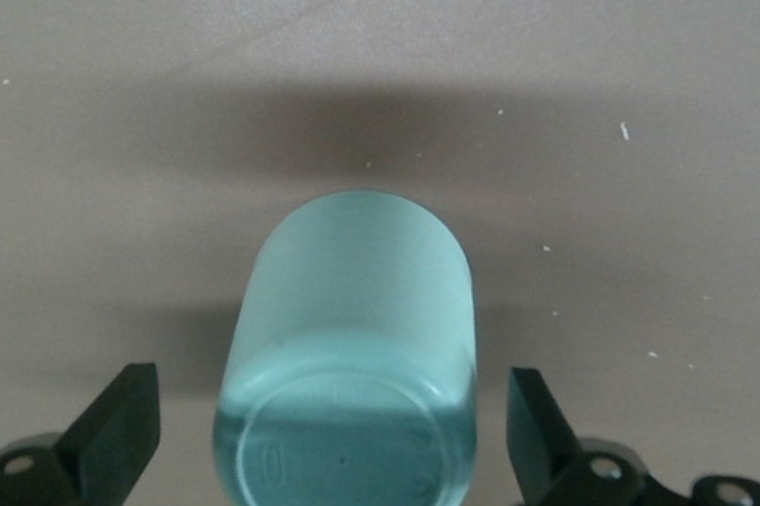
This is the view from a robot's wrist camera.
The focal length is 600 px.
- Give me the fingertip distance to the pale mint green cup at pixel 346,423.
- approx 0.046 meters
